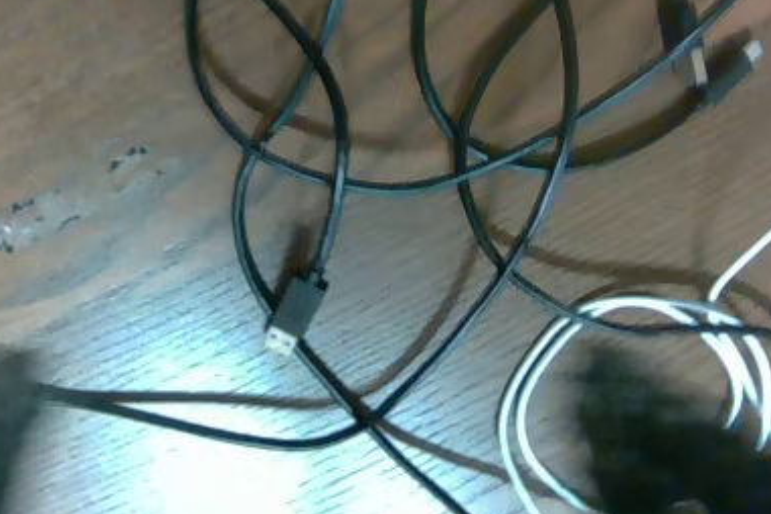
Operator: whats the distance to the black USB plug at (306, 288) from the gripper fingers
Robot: I estimate 16.1 centimeters.
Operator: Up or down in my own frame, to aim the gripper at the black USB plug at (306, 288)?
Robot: It's down.
